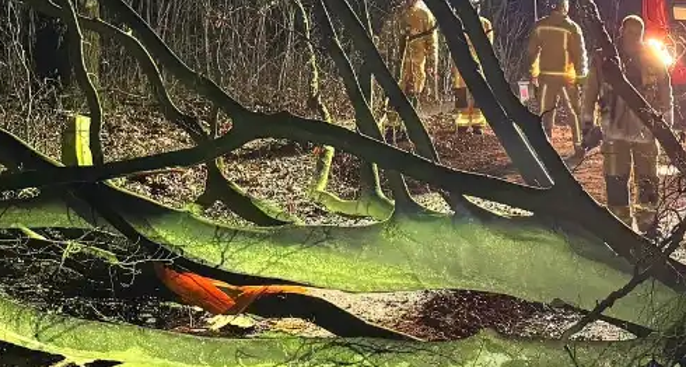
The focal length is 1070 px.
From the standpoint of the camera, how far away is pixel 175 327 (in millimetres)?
6351

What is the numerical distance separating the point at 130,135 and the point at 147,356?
7482mm

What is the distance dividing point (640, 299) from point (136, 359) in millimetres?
1581

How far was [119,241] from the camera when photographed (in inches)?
189

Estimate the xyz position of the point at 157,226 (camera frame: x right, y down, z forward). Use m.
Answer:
(-0.63, 0.14, 3.65)

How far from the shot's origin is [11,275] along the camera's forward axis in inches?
296

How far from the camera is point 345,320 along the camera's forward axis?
4.00m

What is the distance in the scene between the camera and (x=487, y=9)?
533 inches

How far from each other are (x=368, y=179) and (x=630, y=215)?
4.24 meters

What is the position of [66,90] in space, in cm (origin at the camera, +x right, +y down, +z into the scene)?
(-258, -87, 988)

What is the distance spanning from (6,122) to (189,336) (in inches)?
240

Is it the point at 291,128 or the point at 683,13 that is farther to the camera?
the point at 683,13

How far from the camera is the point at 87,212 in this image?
11.9 feet

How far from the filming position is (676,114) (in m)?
9.04

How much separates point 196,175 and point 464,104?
287 cm

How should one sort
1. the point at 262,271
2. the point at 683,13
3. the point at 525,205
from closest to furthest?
1. the point at 525,205
2. the point at 262,271
3. the point at 683,13

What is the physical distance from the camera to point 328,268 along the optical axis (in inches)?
137

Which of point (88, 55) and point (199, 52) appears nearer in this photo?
point (88, 55)

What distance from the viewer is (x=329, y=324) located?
13.2 feet

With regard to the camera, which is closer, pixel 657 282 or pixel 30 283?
pixel 657 282

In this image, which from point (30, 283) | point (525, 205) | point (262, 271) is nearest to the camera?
point (525, 205)

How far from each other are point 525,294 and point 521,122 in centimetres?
56

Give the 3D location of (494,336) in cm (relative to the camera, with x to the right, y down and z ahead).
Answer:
(44, 44, 315)
